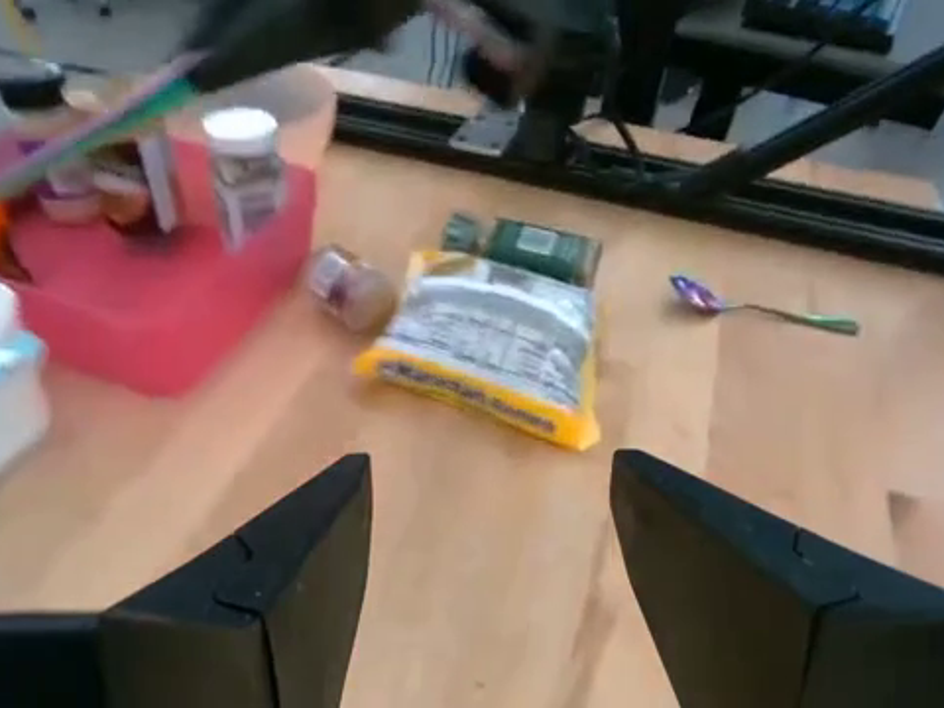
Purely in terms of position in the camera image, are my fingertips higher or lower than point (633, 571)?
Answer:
In the camera image, the fingertips appear higher than point (633, 571).
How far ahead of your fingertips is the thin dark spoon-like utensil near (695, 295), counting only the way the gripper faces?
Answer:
Approximately 34.3 centimeters.
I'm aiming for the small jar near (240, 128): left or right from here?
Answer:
Hmm, left.
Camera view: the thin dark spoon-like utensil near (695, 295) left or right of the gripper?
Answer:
Right!
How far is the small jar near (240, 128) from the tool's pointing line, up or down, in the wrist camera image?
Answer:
The small jar near (240, 128) is 5.6 centimeters up.
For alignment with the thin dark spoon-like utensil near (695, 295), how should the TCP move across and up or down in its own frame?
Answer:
Move the gripper 17.8 centimeters right and 5.5 centimeters down.
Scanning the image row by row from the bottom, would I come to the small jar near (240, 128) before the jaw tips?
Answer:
No.
